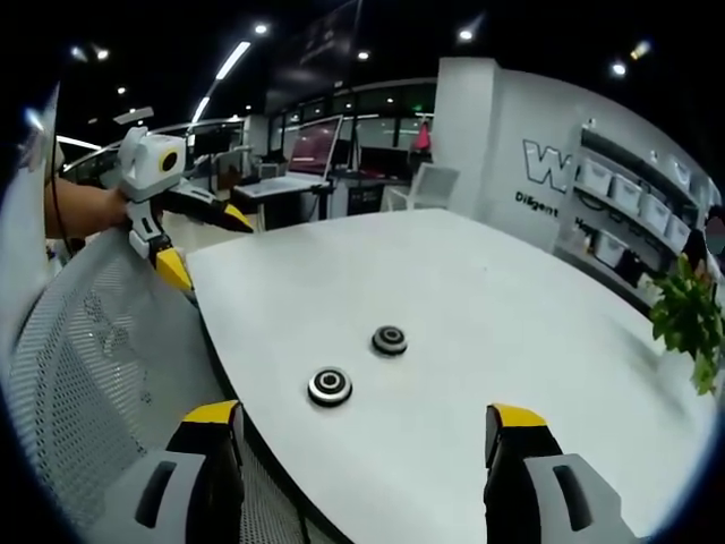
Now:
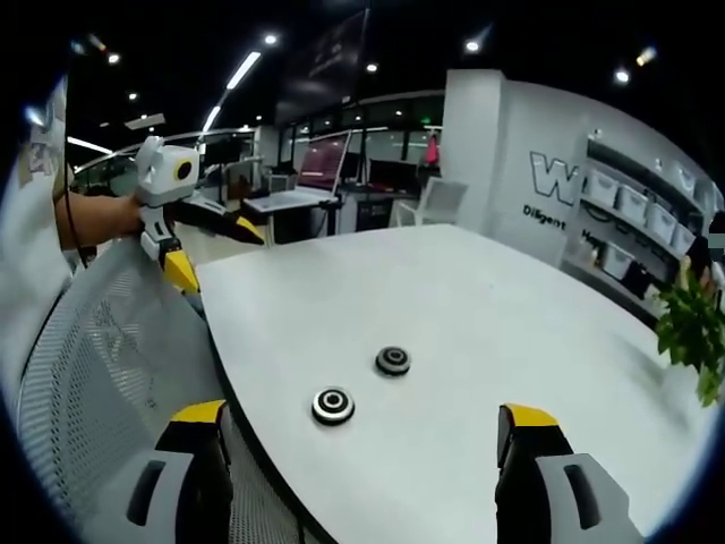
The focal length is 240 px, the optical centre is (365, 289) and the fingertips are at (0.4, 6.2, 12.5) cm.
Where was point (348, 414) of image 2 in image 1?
[345, 395]
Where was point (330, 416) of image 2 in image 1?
[326, 397]
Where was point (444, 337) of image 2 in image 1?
[439, 317]
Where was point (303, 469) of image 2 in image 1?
[300, 454]
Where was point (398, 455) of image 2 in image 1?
[397, 436]
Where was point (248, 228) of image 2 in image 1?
[238, 217]
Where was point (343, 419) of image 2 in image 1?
[340, 400]
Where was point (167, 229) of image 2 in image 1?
[155, 225]
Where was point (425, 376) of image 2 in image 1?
[420, 357]
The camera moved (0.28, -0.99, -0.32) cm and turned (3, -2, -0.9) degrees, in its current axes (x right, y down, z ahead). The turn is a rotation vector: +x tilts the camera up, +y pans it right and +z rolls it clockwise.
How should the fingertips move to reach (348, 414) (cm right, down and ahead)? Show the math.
Match in image 1: (345, 395)
Lens distortion: small
Without the rotation = (345, 395) rotated by (-3, 2, 0.9) degrees = (351, 410)
Parallax in y = 410 - 414 = -4 px, too small to triangulate
Depth by eye ≈ 21.3 cm
Right of the camera ≈ -1.7 cm
Down from the camera ≈ 12.3 cm
From the fingertips = (right, down, depth) - fingertips = (-1.7, 12.3, 21.3) - (0.4, 6.2, 12.5) = (-2.1, 6.1, 8.8) cm
Would closing now pinch that exact spot? no
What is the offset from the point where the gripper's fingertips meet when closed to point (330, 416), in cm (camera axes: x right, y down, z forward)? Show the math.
Match in image 1: (326, 397)
Lens distortion: too large to triangulate
Depth by eye ≈ 20.6 cm
Right of the camera ≈ -3.4 cm
Down from the camera ≈ 12.2 cm
From the fingertips = (right, down, depth) - fingertips = (-3.4, 12.2, 20.6) - (0.4, 6.2, 12.5) = (-3.8, 6.0, 8.1) cm
Would closing now pinch that exact spot? no
